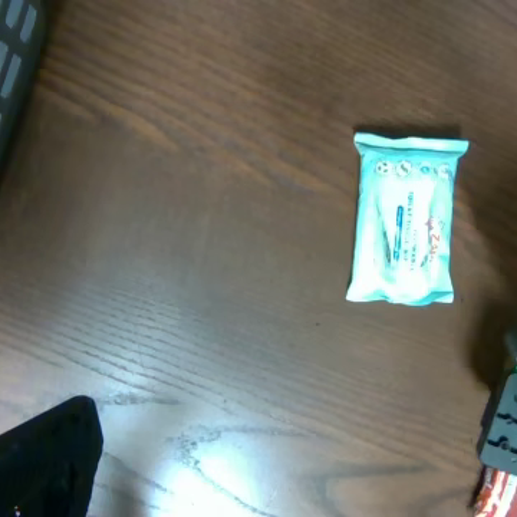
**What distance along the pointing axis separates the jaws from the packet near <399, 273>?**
9.8 inches

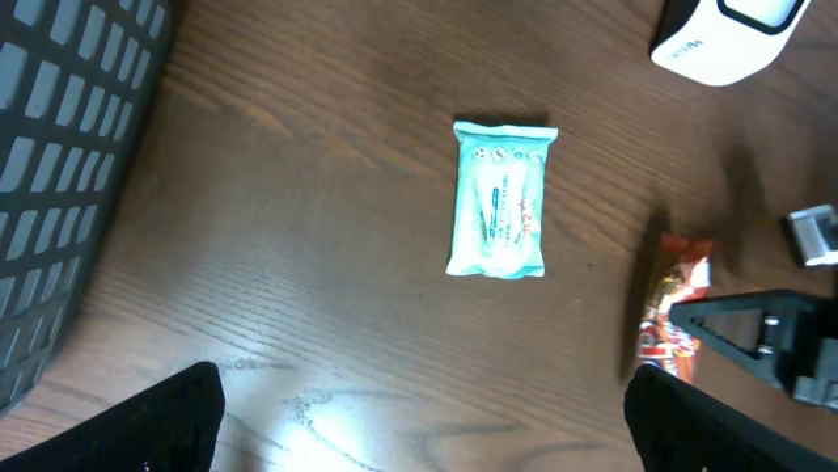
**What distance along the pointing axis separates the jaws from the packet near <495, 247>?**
9.8 inches

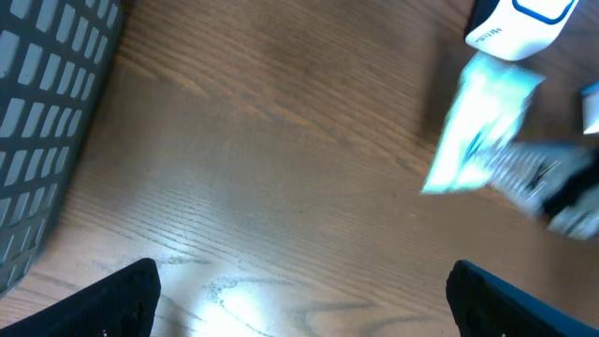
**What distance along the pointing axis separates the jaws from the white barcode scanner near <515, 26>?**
12.5 inches

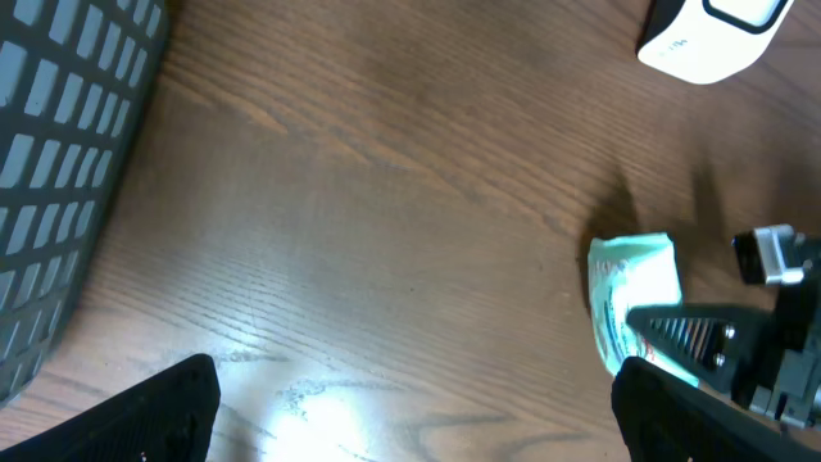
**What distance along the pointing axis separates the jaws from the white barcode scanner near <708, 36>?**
12.5 inches

